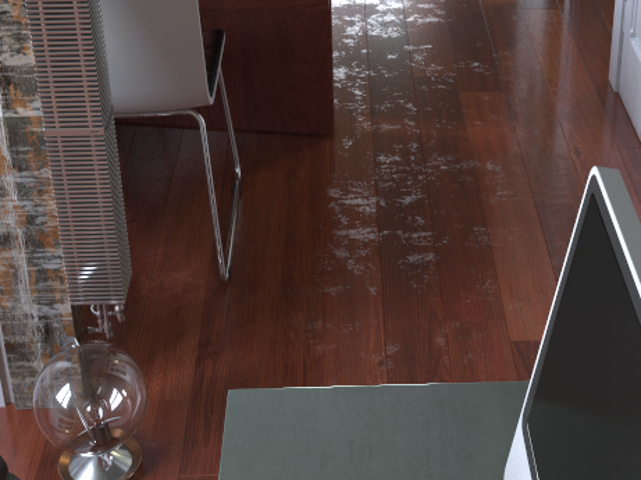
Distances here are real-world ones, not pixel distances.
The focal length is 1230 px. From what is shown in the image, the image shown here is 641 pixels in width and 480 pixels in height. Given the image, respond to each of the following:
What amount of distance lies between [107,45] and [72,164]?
42 cm

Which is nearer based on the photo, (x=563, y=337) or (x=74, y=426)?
(x=563, y=337)

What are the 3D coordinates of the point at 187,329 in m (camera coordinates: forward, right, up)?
(2.96, -0.31, -0.20)

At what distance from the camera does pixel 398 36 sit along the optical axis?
4.26 meters

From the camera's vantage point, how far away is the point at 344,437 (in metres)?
1.59

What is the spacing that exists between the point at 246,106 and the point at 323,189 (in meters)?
0.42

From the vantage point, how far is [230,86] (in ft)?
12.0

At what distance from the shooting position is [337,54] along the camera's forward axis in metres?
4.15

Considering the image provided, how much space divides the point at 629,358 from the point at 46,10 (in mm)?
1475

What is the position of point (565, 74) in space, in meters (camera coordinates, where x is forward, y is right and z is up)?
(3.98, 0.80, 0.54)

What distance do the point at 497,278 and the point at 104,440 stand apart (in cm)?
110

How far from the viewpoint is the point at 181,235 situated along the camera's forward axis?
3.28 metres

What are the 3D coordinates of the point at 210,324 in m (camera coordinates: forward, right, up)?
(2.97, -0.26, -0.20)

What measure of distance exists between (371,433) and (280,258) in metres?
1.62

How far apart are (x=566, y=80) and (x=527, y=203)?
30.2 inches

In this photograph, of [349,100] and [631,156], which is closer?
[631,156]

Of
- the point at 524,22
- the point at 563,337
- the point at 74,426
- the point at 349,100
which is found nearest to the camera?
the point at 563,337

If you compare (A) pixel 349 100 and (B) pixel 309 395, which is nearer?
(B) pixel 309 395

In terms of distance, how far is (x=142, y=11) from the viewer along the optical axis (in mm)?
2630

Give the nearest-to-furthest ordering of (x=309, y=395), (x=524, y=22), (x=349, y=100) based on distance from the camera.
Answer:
(x=309, y=395)
(x=349, y=100)
(x=524, y=22)

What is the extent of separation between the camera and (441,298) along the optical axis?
3.02 metres

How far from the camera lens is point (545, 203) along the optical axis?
3.35 meters

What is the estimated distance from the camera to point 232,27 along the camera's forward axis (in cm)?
354
